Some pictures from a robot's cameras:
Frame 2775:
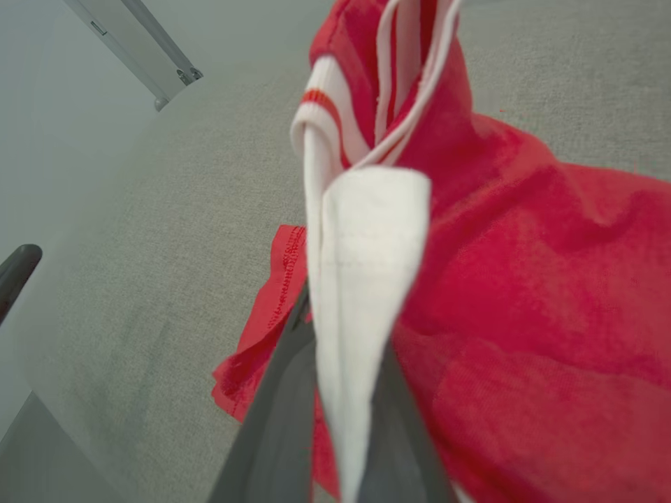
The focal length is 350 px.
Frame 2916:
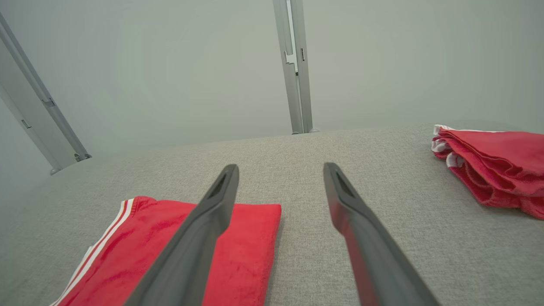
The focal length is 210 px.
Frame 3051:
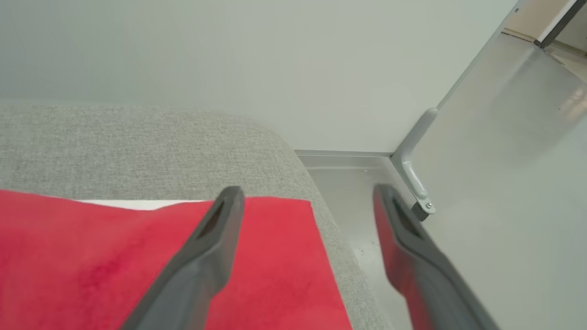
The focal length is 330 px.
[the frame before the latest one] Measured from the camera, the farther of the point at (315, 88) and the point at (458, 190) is the point at (315, 88).
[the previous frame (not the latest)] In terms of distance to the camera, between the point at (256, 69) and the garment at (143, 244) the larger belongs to the point at (256, 69).
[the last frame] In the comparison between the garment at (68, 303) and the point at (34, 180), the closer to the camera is the garment at (68, 303).
